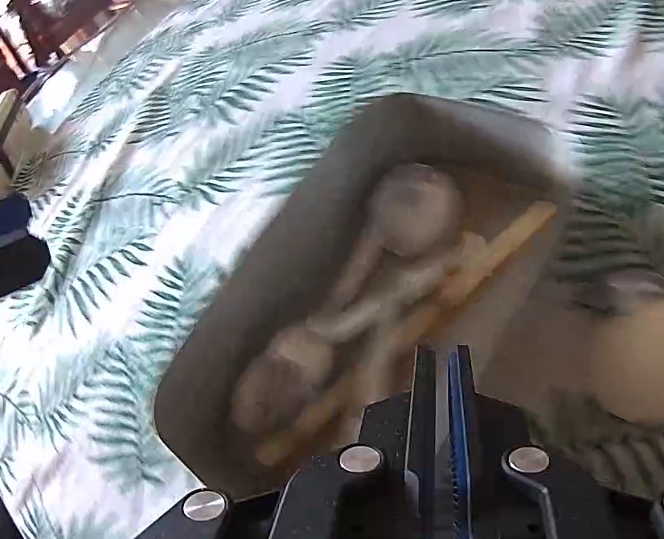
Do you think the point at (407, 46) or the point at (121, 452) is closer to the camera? The point at (121, 452).
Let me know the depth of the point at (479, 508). I'd estimate 2.8 inches.
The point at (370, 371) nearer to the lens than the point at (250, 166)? Yes.
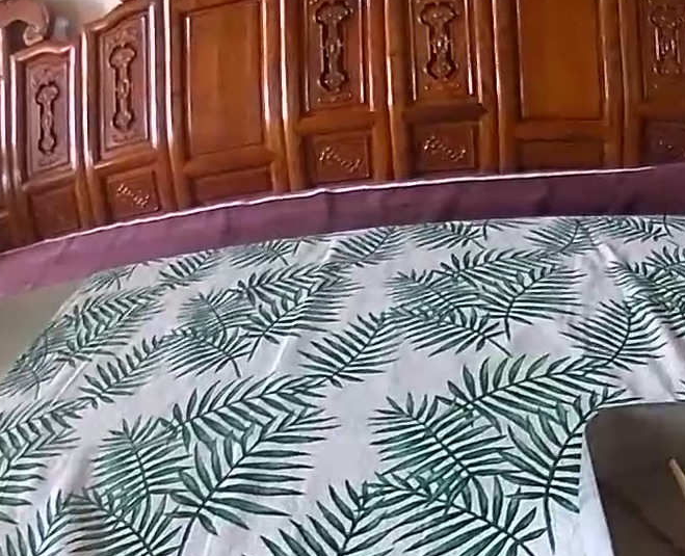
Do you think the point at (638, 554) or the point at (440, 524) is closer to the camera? The point at (638, 554).
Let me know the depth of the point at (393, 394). I'd estimate 17.1 inches.
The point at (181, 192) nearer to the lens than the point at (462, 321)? No.
